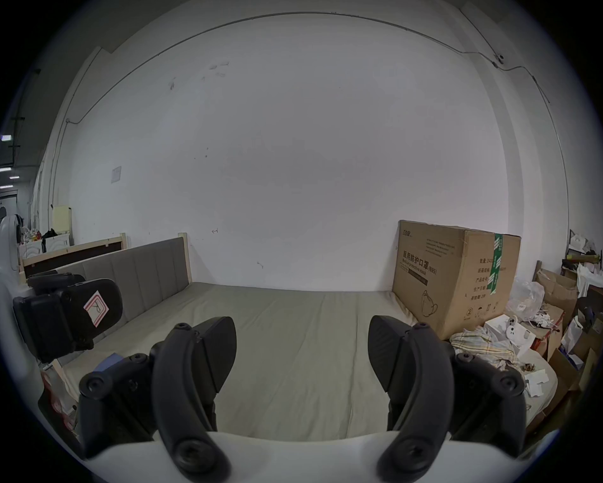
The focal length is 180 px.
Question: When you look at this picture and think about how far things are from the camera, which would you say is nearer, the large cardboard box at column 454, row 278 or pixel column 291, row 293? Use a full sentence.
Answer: Between the large cardboard box at column 454, row 278 and pixel column 291, row 293, the lens is nearest to the large cardboard box at column 454, row 278.

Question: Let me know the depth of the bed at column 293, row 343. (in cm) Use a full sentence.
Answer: Measured from the camera, the bed at column 293, row 343 is 64.0 cm away.

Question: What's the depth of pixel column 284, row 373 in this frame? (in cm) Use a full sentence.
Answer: Pixel column 284, row 373 sits 48.4 cm from the camera.

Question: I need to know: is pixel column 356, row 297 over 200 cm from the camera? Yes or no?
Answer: No

